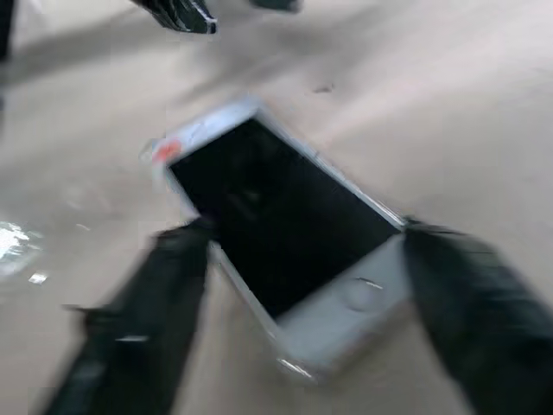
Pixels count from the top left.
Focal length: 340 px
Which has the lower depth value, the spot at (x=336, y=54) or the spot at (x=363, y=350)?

spot at (x=363, y=350)

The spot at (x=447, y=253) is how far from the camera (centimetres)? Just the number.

7.5

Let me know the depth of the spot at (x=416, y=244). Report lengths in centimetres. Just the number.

8.8

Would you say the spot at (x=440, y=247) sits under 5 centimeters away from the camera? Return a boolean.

false

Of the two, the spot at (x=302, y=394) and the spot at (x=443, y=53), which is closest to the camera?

spot at (x=302, y=394)

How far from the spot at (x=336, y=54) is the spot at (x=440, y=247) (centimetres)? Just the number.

14.4

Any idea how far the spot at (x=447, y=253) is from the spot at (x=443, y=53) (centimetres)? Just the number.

13.8

